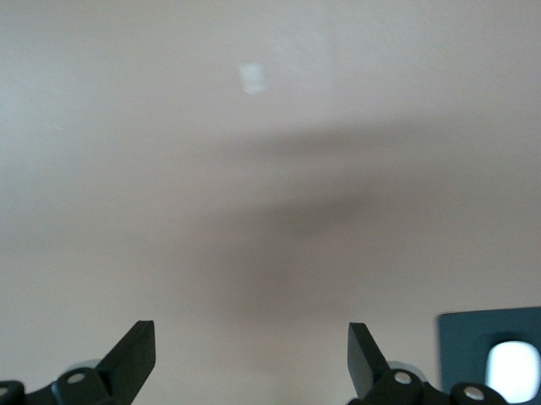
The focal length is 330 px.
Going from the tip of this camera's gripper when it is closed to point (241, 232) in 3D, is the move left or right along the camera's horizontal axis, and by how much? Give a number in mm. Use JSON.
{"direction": "left", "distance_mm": 34}

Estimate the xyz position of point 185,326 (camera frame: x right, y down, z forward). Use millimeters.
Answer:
(-143, 197, 532)

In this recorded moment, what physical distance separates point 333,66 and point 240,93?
0.370ft

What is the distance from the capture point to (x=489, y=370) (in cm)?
47.3

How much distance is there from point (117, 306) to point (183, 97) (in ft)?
1.185

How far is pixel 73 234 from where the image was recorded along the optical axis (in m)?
0.503

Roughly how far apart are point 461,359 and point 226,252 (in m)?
0.378

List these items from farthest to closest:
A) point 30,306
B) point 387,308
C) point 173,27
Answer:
point 30,306, point 387,308, point 173,27

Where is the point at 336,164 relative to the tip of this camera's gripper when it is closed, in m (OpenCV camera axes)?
(0.089, -0.114, 0.243)

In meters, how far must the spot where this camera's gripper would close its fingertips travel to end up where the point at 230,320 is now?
0.373

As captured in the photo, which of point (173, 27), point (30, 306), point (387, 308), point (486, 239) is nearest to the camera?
point (173, 27)

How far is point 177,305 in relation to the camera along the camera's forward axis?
0.519m

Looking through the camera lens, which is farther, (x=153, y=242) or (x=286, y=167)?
(x=153, y=242)

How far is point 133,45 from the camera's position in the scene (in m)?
0.392

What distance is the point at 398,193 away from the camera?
40.8cm

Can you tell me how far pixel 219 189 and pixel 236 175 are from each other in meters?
0.031

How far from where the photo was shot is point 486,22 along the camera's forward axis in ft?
1.092

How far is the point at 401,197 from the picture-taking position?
16.09 inches

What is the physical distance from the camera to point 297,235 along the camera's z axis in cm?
44.8

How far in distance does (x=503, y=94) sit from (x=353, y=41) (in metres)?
0.172

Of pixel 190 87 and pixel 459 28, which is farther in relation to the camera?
pixel 190 87

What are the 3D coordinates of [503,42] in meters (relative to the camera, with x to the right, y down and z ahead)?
(0.239, -0.170, 0.337)

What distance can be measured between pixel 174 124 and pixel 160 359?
15.98 inches

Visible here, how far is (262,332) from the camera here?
1.683ft

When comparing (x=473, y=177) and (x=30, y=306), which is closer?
(x=473, y=177)

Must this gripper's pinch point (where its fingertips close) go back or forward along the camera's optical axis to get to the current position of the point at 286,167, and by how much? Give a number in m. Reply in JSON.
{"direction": "forward", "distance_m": 0.253}

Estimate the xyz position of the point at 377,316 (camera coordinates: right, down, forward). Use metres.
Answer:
(0.151, 0.161, 0.474)
